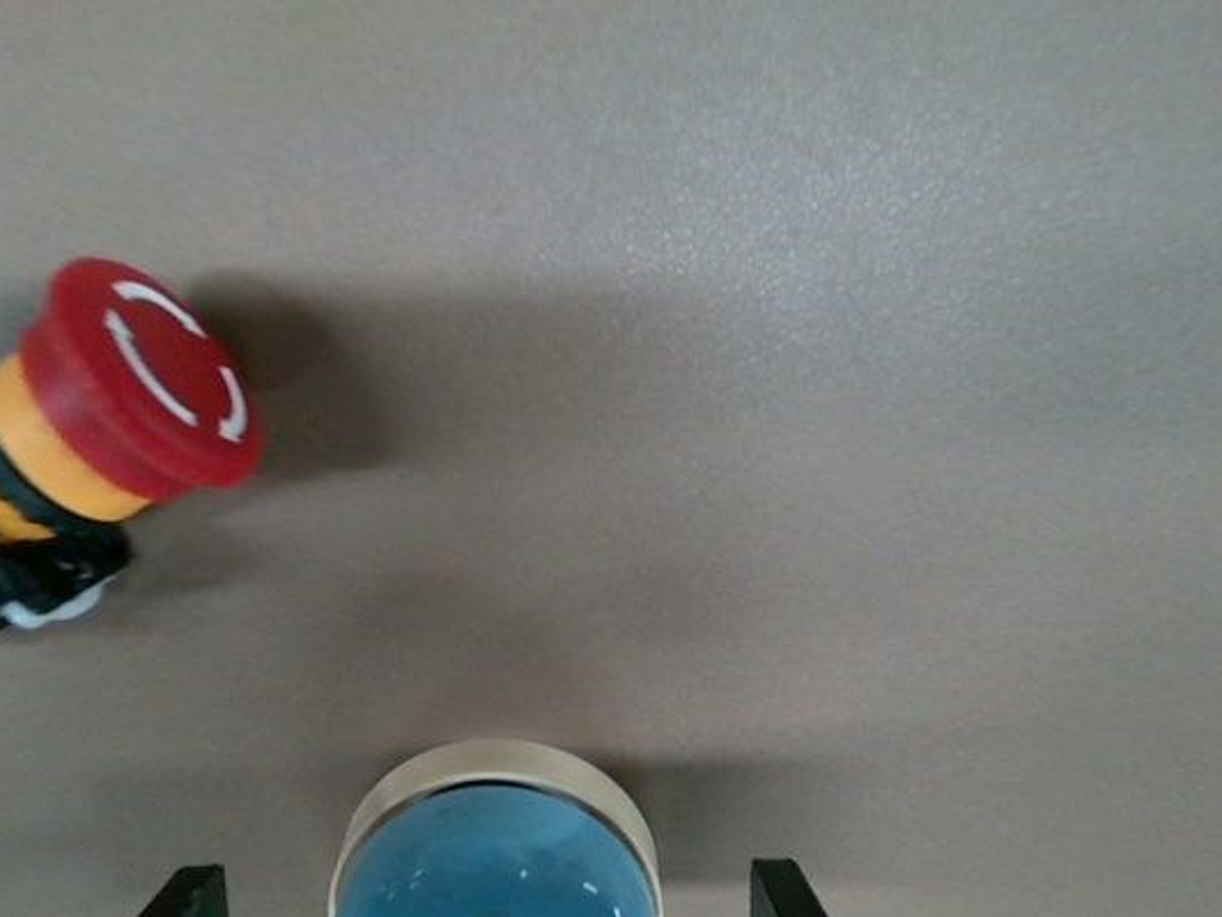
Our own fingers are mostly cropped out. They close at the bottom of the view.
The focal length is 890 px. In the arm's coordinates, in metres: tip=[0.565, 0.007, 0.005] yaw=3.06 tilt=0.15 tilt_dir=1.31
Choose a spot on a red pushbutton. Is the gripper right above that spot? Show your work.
Red pushbutton: at (132, 380)
Spot straight below the gripper: (488, 878)
Offset right in the image ≈ -0.045 m
Offset up in the image ≈ 0.093 m
Image right, in the arm's axes = (cos(yaw), sin(yaw)) = (cos(3.06), sin(3.06)) = (-0.997, 0.082)
Image up, in the arm's axes = (-sin(yaw), cos(yaw)) = (-0.082, -0.997)
Move = offset right * image right + offset up * image up = -0.045 * (-0.997, 0.082) + 0.093 * (-0.082, -0.997) = (0.037, -0.096) m
Goal = tip + move = (0.565, 0.007) + (0.037, -0.096) = (0.602, -0.089) m
Length of the move = sqrt(0.037^2 + (-0.096)^2) = 0.103 m
Lined up (within 0.02 m)? 0.103 >= 0.02, so no
